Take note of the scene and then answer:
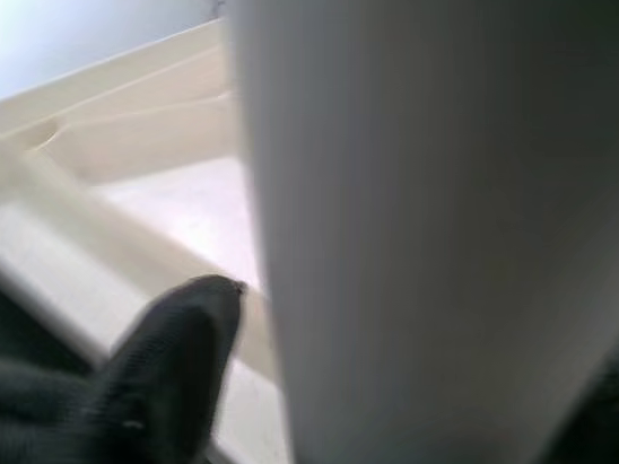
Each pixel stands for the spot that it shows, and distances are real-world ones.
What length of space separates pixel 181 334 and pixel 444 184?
4.6 cm

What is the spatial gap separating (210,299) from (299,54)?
0.05 meters

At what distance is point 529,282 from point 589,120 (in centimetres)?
2.0

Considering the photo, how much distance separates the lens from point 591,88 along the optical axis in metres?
0.04

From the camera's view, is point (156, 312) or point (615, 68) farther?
point (156, 312)

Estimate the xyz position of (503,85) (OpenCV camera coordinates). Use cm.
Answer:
(1.9, -1.5, 4.5)

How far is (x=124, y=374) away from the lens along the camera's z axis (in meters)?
0.06

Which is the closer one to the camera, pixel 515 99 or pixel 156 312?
pixel 515 99

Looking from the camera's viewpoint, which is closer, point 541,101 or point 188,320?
point 541,101

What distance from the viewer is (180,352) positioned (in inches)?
2.78

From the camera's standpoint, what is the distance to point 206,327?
0.252 feet

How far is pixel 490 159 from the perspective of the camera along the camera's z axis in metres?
0.05

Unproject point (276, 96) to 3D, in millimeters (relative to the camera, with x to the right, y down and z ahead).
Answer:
(-4, -17, 57)

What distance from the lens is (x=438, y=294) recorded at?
0.06 metres

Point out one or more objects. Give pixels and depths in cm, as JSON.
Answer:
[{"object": "leg", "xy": [451, 229], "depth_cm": 5.2}]

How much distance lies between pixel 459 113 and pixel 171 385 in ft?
0.18

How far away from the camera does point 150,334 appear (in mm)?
70

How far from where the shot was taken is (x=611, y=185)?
0.05m
